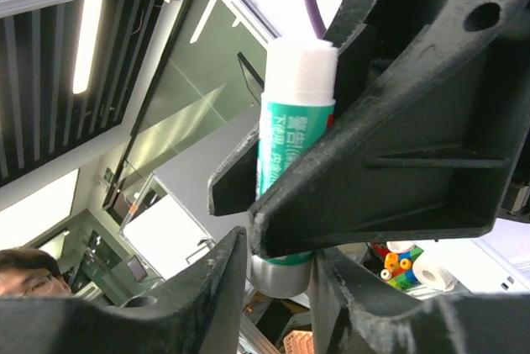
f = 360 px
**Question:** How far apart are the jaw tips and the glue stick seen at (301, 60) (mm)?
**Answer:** 80

